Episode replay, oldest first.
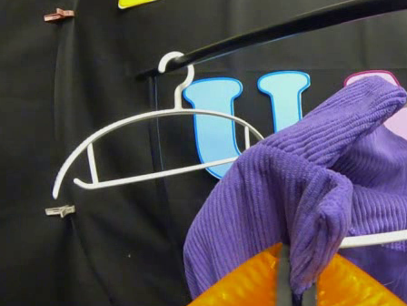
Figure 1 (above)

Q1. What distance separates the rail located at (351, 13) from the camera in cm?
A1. 17.1

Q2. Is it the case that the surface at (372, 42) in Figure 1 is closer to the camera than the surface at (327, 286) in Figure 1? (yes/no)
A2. No.

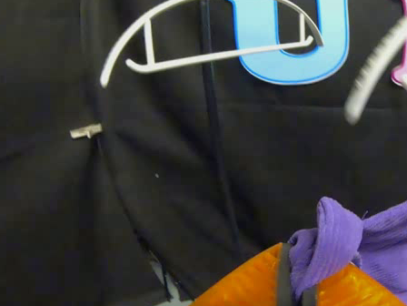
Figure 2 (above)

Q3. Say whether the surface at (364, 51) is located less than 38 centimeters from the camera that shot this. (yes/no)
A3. No.

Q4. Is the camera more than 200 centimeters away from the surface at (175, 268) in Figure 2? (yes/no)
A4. No.

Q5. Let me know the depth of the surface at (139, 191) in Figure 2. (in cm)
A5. 106.3

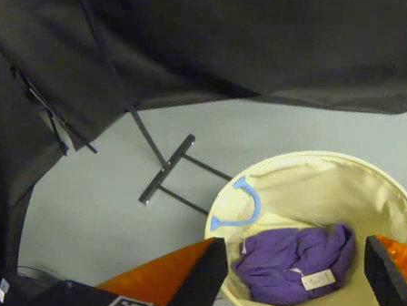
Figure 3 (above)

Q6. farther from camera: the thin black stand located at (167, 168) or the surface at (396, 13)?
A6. thin black stand located at (167, 168)

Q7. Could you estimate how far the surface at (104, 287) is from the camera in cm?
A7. 10.3

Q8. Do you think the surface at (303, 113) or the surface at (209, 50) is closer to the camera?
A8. surface at (209, 50)

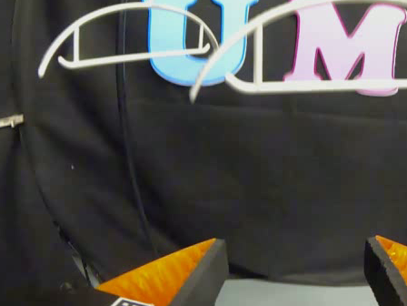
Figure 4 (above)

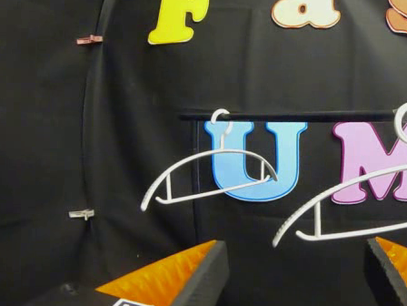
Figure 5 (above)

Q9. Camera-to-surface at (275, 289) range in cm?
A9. 89.7

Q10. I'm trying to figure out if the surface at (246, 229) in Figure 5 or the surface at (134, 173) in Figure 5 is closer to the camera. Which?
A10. surface at (246, 229) in Figure 5

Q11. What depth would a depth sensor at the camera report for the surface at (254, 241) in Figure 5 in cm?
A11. 92.0

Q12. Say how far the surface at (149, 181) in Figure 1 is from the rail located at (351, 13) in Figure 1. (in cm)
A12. 76.6

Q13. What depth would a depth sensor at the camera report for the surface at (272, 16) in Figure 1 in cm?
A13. 65.9

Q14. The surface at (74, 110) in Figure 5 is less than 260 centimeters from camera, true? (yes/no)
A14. Yes.

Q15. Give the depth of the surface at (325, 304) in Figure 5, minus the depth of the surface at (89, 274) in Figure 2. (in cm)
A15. -18.9

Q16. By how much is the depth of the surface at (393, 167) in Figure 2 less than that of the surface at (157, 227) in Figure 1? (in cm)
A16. 28.2

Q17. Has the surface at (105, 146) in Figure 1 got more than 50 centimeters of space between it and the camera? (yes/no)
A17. Yes.

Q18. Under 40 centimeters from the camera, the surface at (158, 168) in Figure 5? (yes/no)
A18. No.

